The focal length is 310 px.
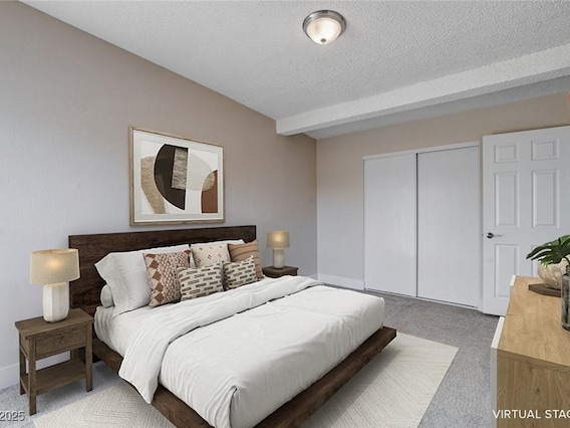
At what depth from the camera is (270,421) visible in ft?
4.97

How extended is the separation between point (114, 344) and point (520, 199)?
13.8ft

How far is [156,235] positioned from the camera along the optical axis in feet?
9.94

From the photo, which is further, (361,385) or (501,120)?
(501,120)

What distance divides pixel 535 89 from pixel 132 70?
163 inches

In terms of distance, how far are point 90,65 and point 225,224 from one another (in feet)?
6.62

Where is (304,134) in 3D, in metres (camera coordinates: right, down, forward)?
(0.33, -1.32, 5.06)

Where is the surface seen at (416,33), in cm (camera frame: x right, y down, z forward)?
(102, -139, 235)

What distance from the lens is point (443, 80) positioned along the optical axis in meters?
2.99

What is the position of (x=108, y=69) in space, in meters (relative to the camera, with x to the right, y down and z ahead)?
(-1.57, -1.28, 2.75)

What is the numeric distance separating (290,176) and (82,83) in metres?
2.86

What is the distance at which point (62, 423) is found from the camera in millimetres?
1850

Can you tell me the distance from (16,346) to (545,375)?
3135 millimetres

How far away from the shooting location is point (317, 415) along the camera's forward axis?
6.24 ft

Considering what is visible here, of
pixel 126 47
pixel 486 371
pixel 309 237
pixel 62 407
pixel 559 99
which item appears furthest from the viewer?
pixel 309 237

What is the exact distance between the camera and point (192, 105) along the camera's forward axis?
11.1 ft

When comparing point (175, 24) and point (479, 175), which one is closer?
point (175, 24)

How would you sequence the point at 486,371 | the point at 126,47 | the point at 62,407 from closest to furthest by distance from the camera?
the point at 62,407 < the point at 486,371 < the point at 126,47

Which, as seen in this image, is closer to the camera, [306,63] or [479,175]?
[306,63]

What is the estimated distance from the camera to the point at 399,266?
177 inches

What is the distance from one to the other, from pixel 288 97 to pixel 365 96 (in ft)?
2.96

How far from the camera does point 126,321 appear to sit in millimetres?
2212

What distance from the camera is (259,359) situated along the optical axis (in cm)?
157
